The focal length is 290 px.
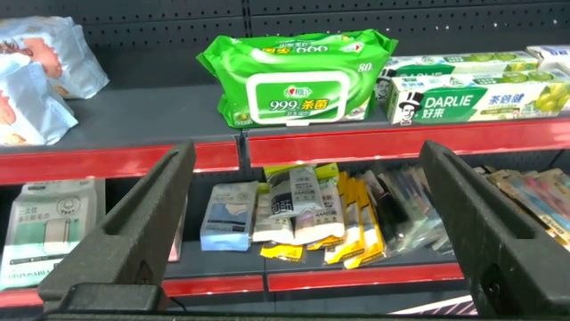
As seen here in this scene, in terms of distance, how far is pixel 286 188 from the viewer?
73.8cm

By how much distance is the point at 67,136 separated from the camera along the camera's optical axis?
1.332 ft

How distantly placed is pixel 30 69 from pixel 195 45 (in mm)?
300

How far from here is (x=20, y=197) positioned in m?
0.740

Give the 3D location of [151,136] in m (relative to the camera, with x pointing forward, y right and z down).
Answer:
(0.394, -0.172, -0.032)

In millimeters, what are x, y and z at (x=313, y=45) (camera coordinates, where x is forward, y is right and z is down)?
(336, 37, -131)

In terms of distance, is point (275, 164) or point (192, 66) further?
point (192, 66)

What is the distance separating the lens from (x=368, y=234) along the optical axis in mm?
667

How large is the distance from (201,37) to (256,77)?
0.339 metres

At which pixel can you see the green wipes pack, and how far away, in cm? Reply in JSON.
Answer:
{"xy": [298, 76], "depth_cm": 32.4}

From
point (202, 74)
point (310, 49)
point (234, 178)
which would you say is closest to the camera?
point (310, 49)

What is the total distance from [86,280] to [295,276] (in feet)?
2.153

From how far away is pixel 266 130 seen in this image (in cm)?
37.9

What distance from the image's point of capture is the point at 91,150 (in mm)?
391

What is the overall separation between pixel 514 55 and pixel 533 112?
0.307 feet

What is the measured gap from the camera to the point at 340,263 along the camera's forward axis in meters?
0.671

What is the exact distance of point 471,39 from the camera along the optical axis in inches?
22.95
